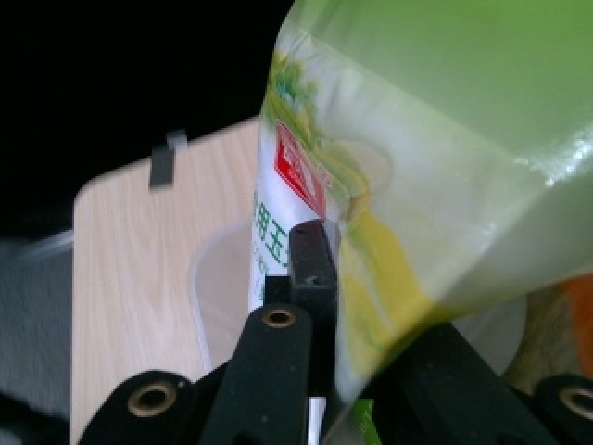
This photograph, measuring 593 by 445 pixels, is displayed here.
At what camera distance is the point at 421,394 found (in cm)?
5.7

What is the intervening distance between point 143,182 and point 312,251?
0.968 feet

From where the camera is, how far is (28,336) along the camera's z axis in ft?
3.355

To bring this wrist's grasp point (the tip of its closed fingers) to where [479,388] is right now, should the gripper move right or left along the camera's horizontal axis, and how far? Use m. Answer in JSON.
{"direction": "right", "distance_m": 0.020}

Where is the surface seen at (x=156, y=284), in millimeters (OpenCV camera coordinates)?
(-104, 46, 295)

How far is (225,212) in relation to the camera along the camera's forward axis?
316 mm

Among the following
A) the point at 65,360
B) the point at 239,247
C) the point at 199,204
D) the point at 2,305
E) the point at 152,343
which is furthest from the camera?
the point at 2,305

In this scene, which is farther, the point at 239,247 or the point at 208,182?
the point at 208,182

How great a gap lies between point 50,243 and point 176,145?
1.017 metres

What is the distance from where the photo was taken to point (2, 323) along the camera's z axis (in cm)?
105.5

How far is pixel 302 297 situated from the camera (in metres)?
0.079

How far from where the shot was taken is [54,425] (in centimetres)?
46.0

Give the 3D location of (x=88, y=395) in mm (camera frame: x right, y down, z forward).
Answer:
(-139, 116, 262)

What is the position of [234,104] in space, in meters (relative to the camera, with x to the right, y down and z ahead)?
(-0.137, -0.260, 0.885)

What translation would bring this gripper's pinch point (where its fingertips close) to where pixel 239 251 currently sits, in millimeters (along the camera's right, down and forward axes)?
(-34, 8, 94)

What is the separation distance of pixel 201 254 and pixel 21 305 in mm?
1154

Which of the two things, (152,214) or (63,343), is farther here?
(63,343)

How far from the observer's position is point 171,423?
52mm

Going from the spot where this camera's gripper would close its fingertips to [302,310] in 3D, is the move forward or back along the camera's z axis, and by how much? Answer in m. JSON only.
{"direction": "back", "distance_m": 0.040}

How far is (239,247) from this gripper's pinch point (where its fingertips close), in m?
0.099

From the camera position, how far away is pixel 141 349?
0.889ft

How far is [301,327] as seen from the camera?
6.9 centimetres

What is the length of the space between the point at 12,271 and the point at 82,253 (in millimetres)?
1051

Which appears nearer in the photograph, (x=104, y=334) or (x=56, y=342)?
(x=104, y=334)

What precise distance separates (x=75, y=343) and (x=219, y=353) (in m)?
0.165

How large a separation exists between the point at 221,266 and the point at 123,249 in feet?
0.498

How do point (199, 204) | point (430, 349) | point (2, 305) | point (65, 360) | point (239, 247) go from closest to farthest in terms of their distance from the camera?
1. point (430, 349)
2. point (239, 247)
3. point (199, 204)
4. point (65, 360)
5. point (2, 305)
